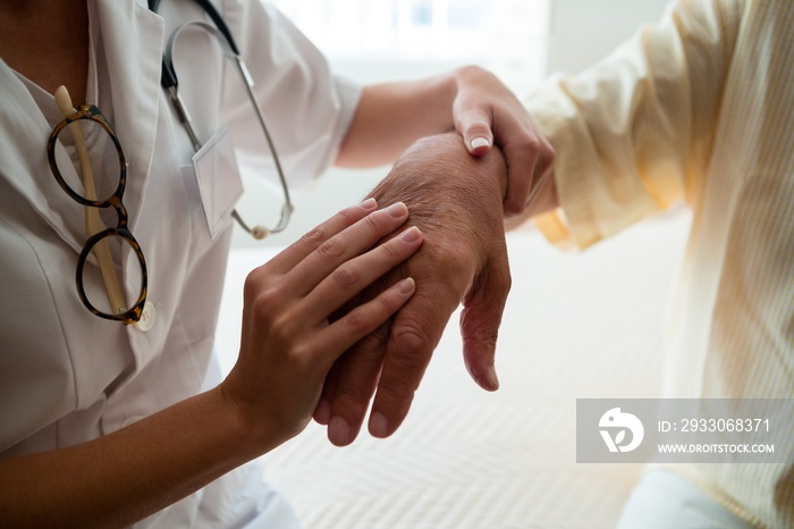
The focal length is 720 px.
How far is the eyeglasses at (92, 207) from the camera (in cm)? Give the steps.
Edge pixels: (63, 85), (115, 321)
True size ≈ 23.5 cm
Apparent size = sqrt((115 - 63)^2 + (321 - 85)^2) = 242 px
Distance = focal length * true size / apparent size = 720 * 23.5 / 242 = 69.9 cm
